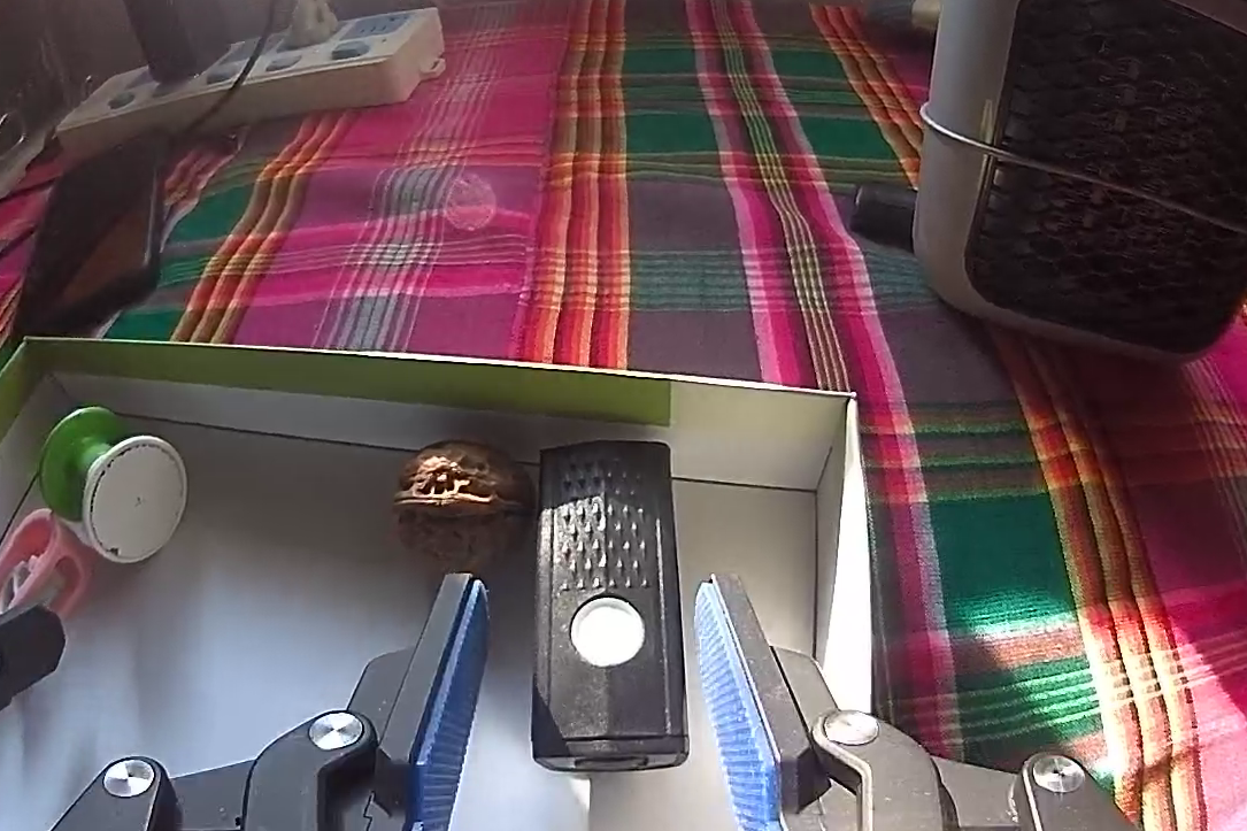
To place the walnut at (464, 499) at the grey mini heater at (1129, 84), the robot would have to move it horizontally to the right in the image.
The side of the image the power strip at (375, 58) must move toward to reach the grey mini heater at (1129, 84) is the right.
toward the grey mini heater at (1129, 84), the camera-relative depth direction for the power strip at (375, 58): closer
The way the power strip at (375, 58) must go, vertically in the frame, to land at the walnut at (464, 499) is down.
